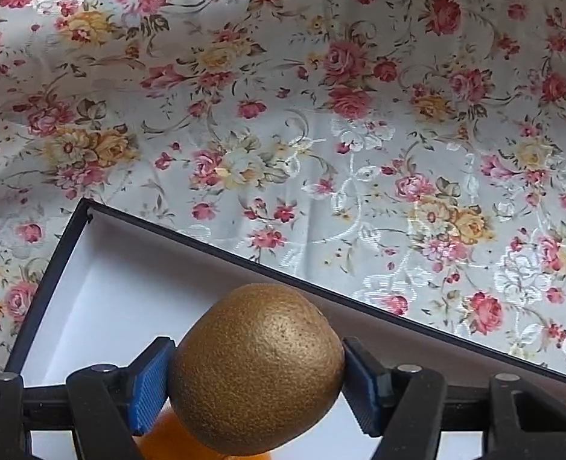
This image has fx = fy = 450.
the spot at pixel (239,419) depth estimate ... 5 inches
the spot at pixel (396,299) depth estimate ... 10 inches
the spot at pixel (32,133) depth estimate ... 9 inches
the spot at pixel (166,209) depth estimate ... 11 inches
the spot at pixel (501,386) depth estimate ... 3 inches
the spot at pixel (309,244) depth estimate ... 10 inches
